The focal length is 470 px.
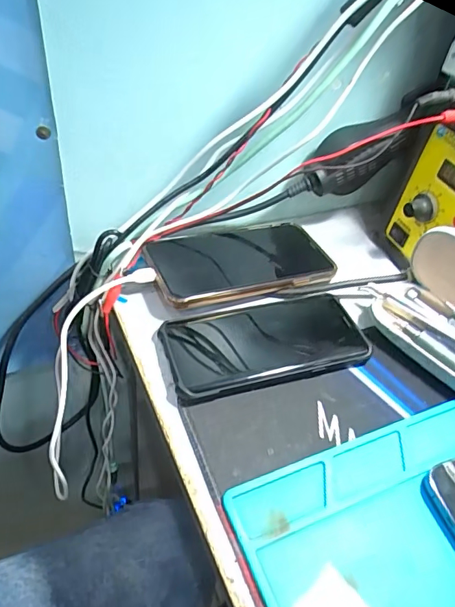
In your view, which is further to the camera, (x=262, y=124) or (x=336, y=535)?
(x=262, y=124)

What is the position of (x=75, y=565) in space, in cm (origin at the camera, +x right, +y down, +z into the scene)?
(-13.5, 23.3, 42.1)

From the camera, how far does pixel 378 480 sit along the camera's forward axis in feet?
0.97

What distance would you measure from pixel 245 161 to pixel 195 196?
1.78 inches

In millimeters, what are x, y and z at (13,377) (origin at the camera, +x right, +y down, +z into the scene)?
(-208, 72, 461)

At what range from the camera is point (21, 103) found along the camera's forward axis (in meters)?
0.29

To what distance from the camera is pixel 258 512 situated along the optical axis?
27.2 centimetres

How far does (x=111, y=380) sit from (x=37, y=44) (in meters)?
0.28

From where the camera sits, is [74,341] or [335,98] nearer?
[335,98]

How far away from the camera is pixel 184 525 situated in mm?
507

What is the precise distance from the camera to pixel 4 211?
345 mm

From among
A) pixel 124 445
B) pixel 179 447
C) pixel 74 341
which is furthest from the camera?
pixel 124 445

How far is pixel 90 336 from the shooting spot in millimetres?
419

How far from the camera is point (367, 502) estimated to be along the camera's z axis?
284 mm

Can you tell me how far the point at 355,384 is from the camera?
0.35m

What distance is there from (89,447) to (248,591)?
0.42m

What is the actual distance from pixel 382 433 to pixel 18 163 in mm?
309

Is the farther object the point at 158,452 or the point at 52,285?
the point at 158,452

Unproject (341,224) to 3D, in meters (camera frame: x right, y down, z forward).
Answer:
(0.118, -0.082, 0.490)

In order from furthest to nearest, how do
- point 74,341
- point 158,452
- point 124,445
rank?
point 124,445, point 158,452, point 74,341

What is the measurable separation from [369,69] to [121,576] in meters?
0.50

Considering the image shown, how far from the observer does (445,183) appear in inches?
15.46

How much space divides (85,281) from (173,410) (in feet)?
0.46
